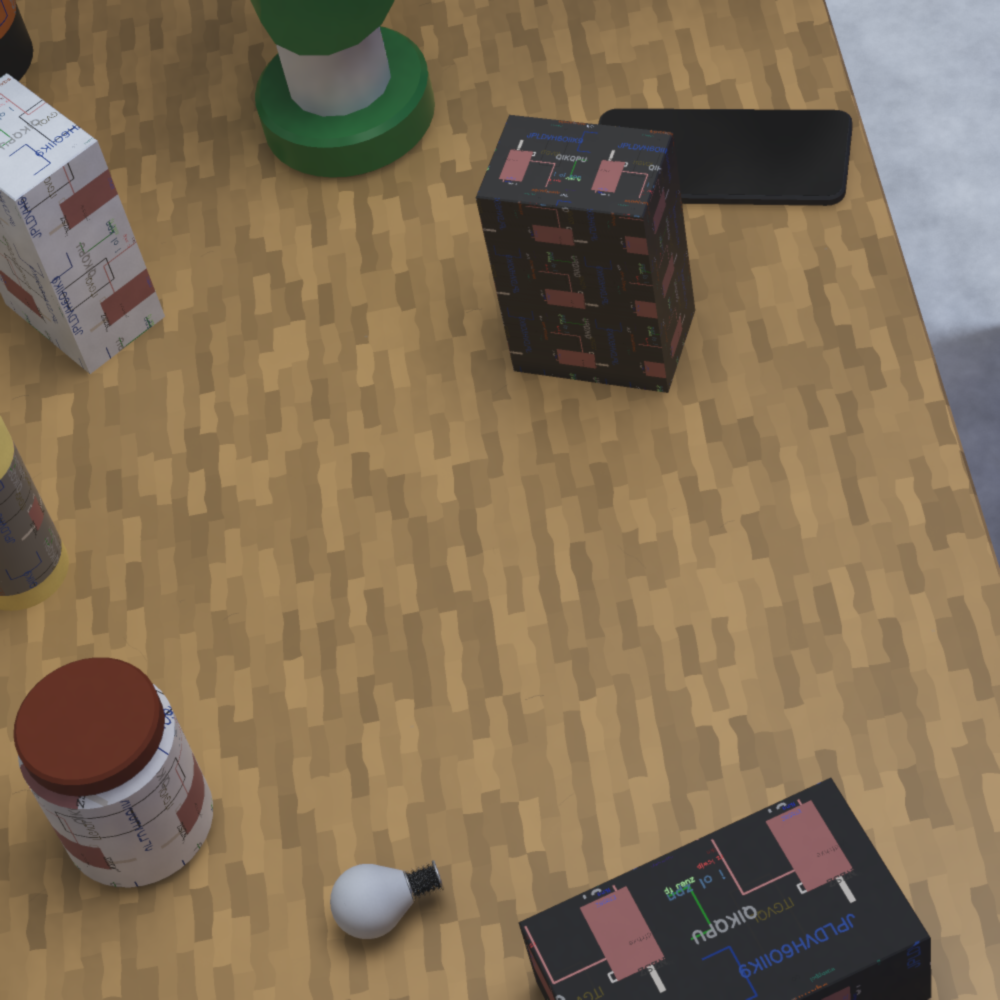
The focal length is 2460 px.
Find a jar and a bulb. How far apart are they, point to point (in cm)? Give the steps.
Jar: pixel (113, 772), depth ~ 121.1 cm
Bulb: pixel (378, 897), depth ~ 123.1 cm
Gap across the image ~ 14.5 cm
Depth gap = 123.1 - 121.1 = 2.0 cm
Total distance = sqrt(gap across the image**2 + depth gap**2) = sqrt(14.5**2 + 2.0**2) = 14.6 cm
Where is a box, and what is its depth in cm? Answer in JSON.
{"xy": [588, 251], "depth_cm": 135.9}
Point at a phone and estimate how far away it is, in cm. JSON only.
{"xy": [752, 153], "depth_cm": 153.7}
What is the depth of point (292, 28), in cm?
148.8
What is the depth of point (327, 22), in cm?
149.4
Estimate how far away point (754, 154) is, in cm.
153.7
